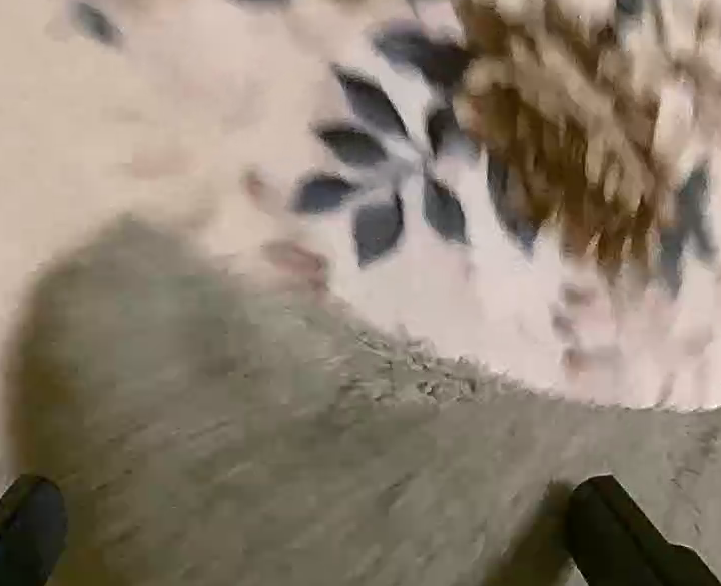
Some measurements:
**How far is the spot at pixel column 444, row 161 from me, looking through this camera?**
25.2 centimeters.

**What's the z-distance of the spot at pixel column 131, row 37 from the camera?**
19.1 centimeters.

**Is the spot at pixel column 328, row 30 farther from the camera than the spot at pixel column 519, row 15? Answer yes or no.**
No.

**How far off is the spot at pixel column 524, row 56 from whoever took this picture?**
28.3 centimeters.

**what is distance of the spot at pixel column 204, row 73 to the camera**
20.4 centimeters.

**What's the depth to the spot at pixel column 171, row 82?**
19.8 centimeters.

